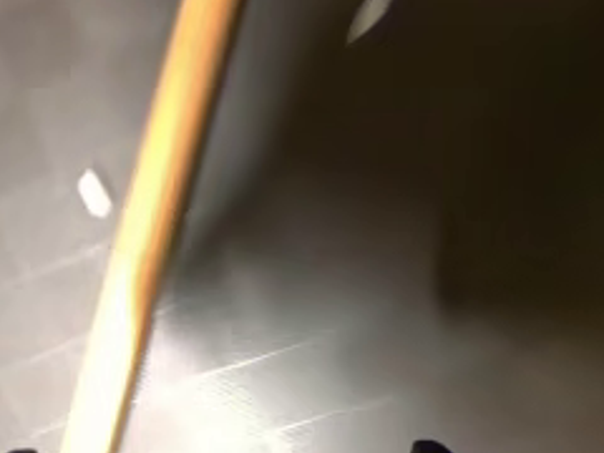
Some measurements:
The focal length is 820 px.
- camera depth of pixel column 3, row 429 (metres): 0.129
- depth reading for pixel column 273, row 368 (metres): 0.122
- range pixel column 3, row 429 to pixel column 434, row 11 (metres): 0.092
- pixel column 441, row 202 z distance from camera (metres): 0.113
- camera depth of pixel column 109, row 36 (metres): 0.110
